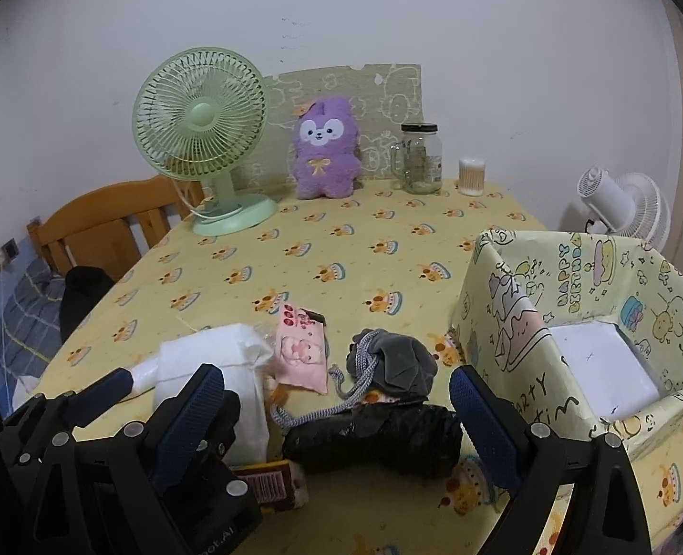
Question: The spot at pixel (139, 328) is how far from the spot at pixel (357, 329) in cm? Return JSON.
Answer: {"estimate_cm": 25.2}

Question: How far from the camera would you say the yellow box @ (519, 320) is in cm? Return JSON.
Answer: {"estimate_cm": 11.5}

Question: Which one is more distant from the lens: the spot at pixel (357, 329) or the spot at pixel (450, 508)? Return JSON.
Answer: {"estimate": "spot at pixel (357, 329)"}

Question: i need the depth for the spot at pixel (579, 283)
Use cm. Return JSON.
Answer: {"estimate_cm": 18.4}

